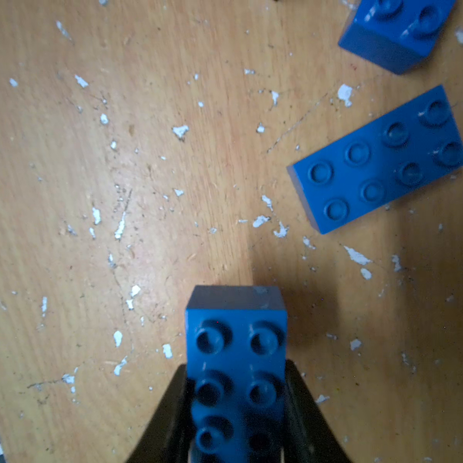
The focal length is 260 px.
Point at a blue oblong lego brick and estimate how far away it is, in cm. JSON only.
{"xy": [406, 148], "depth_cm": 10.5}
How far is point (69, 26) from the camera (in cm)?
12.3
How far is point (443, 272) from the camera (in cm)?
13.0
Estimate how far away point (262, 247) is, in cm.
13.4
